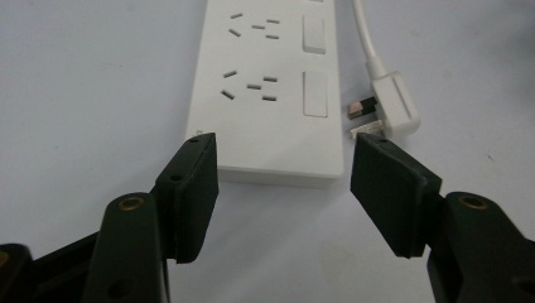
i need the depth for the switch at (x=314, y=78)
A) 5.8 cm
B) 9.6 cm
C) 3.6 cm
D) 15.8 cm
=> D
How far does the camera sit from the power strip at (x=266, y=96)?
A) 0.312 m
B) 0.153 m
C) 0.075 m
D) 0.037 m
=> B
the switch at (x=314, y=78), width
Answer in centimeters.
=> 1.3 cm
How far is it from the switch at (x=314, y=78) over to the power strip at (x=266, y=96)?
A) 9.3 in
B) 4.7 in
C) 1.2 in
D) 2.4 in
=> C
